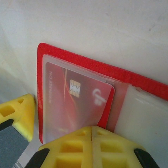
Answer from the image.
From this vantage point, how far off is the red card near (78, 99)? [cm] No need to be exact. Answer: Around 10 centimeters.
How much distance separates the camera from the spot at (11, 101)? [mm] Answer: 119 millimeters from the camera.
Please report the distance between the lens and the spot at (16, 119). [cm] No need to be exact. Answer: Close to 10 centimeters.
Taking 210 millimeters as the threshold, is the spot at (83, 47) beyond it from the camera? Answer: no
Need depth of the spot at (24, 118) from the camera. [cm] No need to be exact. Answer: 11 centimeters, roughly.
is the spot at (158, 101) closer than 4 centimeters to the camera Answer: no
